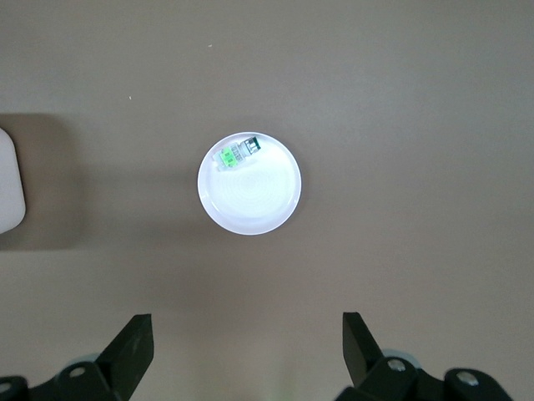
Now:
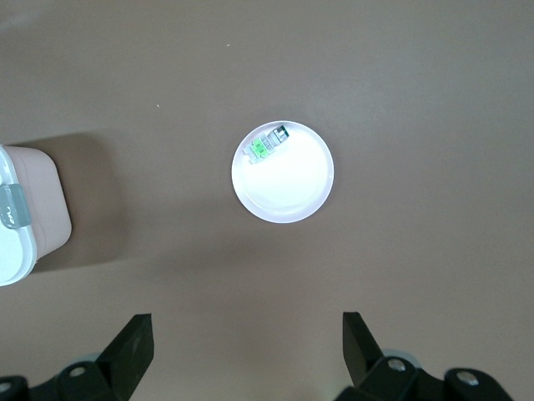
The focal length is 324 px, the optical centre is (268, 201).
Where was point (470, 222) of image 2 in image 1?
[426, 256]
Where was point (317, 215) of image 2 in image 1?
[279, 230]
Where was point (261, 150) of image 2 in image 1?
[230, 160]
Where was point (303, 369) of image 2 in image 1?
[247, 376]
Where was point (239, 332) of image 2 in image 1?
[188, 334]
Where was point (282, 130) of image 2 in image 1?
[254, 142]
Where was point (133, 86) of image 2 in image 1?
[105, 73]
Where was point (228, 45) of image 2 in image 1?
[210, 46]
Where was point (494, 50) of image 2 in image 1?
[473, 92]
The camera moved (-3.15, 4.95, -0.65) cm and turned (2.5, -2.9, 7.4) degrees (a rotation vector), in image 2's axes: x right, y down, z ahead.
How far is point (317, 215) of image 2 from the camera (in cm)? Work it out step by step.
Same point in image 1: (279, 230)
Lens distortion: small
Without the rotation = (279, 230) rotated by (-2.5, 2.9, -7.4) degrees = (300, 242)
Shift in y = 242 − 215 = 27 px
Pixels from centre = 242 − 201 = 41 px
Depth = (focal length × move down − pixels from centre × move ahead) ÷ shift = (324 × 4.95 − 41 × (-0.65)) ÷ 27 = (1603.8 − (-26.65)) ÷ 27 = 1630.45 ÷ 27 = 60.4 cm
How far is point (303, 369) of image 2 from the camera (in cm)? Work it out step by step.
Same point in image 1: (247, 376)
Lens distortion: small
Without the rotation = (247, 376) rotated by (-2.5, 2.9, -7.4) degrees = (287, 395)
Shift in y = 395 − 369 = 26 px
Pixels from centre = 395 − 201 = 194 px
Depth = (focal length × move down − pixels from centre × move ahead) ÷ shift = (324 × 4.95 − 194 × (-0.65)) ÷ 26 = (1603.8 − (-126.1)) ÷ 26 = 1729.9 ÷ 26 = 66.5 cm
